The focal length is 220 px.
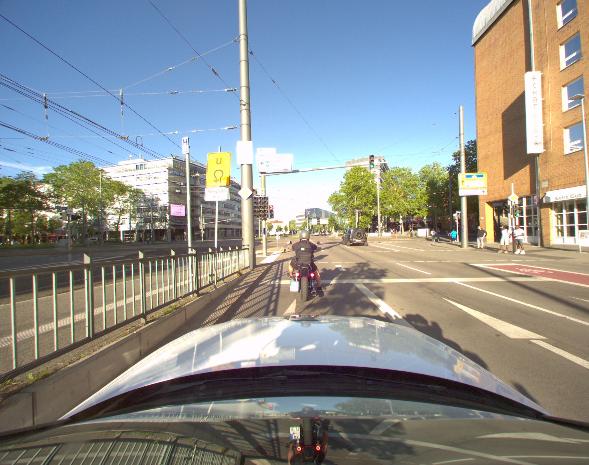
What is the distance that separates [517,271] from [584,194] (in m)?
11.1

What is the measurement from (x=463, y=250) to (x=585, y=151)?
26.7ft

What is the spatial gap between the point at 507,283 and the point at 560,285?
128 centimetres

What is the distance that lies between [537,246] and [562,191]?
391 centimetres

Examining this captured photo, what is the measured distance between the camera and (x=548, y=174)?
15.5 meters

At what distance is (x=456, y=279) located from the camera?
681 centimetres

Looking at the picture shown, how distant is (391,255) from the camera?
1402 centimetres

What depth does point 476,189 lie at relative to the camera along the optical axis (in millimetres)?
17850

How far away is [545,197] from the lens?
50.2 ft

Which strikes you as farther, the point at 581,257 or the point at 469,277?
the point at 581,257

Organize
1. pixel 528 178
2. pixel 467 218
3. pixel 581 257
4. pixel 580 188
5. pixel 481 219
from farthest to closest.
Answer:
pixel 467 218, pixel 481 219, pixel 528 178, pixel 580 188, pixel 581 257

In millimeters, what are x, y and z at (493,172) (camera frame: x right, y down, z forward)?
(17639, -5234, 19989)

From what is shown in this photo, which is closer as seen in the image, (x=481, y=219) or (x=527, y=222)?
(x=527, y=222)

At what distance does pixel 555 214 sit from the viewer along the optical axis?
15346 mm

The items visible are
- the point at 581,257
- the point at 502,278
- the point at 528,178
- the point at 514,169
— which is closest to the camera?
the point at 502,278

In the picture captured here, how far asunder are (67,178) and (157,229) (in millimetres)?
22060

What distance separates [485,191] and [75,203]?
7046 centimetres

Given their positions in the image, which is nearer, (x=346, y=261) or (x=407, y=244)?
(x=346, y=261)

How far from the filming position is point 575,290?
5396 mm

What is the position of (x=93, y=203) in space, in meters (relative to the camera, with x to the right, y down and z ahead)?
(-45.45, -6.05, 48.82)

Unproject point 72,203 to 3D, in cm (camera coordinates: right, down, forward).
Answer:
(-4995, -613, 4872)

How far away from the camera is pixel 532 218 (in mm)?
16772

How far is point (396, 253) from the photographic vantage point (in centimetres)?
1487
